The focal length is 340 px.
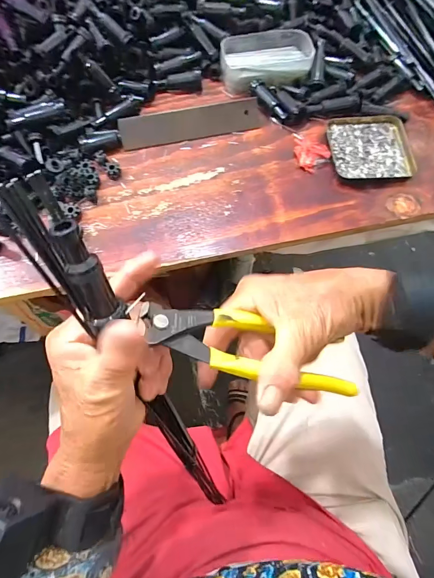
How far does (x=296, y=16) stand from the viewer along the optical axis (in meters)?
0.476

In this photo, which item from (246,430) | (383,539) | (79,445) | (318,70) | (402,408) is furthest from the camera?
(402,408)

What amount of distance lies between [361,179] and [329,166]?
0.041 meters

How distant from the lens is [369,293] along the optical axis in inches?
9.39

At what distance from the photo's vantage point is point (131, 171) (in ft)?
1.370

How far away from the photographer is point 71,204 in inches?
15.20

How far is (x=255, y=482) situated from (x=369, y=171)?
1.424 feet

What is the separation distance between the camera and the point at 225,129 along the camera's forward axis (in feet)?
1.450

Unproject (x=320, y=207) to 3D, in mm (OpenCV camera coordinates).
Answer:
(122, -96, 400)

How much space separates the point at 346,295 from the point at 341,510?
30.4 cm

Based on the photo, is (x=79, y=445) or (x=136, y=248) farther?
(x=136, y=248)

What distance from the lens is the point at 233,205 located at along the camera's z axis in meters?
0.399

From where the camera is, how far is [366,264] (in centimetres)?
114.3

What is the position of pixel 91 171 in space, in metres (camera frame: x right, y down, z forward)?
(-0.151, -0.141, 0.406)

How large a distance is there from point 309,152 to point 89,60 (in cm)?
29.5

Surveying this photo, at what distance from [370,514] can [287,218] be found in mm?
354

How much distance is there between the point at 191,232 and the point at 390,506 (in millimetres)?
405

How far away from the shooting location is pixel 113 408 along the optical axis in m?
0.205

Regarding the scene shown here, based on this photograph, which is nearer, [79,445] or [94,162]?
[79,445]

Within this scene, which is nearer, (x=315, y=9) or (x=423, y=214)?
(x=423, y=214)

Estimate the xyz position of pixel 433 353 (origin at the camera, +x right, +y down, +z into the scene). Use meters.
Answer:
(0.154, 0.046, 0.241)

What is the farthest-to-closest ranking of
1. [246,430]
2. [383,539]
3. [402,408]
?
[402,408] > [246,430] > [383,539]

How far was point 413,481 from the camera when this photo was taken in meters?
0.892
